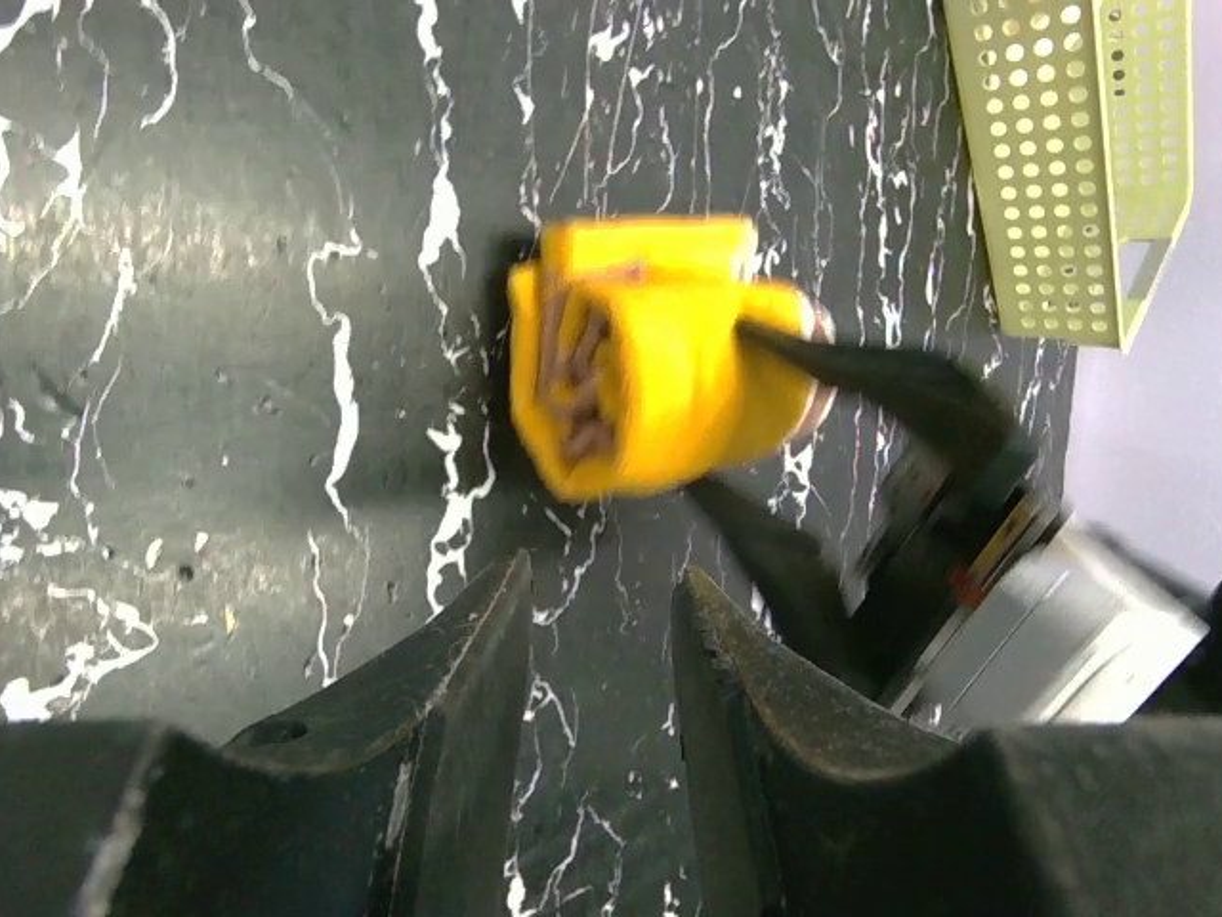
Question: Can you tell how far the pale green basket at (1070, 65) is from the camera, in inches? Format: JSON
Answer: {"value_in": 18.1}

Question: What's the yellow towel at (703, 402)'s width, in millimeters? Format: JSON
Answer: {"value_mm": 89}

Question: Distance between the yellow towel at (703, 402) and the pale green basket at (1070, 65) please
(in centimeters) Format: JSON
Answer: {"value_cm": 35.9}

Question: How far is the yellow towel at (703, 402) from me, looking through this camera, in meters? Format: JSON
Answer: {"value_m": 0.272}

